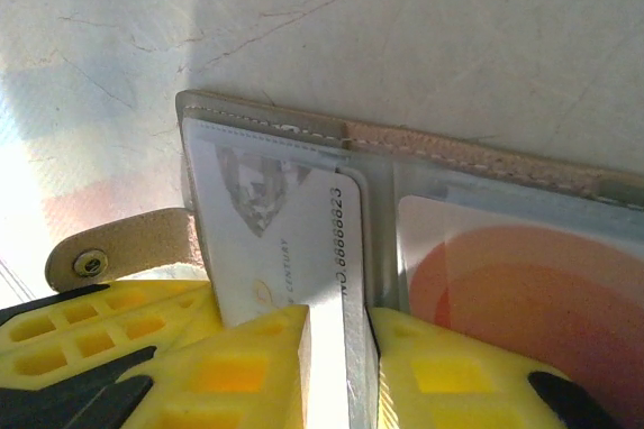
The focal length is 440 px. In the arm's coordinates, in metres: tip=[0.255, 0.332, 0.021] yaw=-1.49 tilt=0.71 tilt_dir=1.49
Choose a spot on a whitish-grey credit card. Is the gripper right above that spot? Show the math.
Whitish-grey credit card: at (281, 221)
Going straight down, the gripper lands at: (350, 318)
Gap right in the image ≈ -0.020 m
Gap up in the image ≈ 0.018 m
Image right, in the arm's axes = (cos(yaw), sin(yaw)) = (cos(-1.49), sin(-1.49)) = (0.081, -0.997)
Image up, in the arm's axes = (-sin(yaw), cos(yaw)) = (0.997, 0.081)
Move = gap right · image right + gap up · image up = -0.020 · (0.081, -0.997) + 0.018 · (0.997, 0.081) = (0.016, 0.021) m
Target = tip + move = (0.255, 0.332) + (0.016, 0.021) = (0.271, 0.353) m
Length of the move = √(0.016² + 0.021²) = 0.026 m
Lined up (within 0.02 m)? 0.026 ≥ 0.02, so no
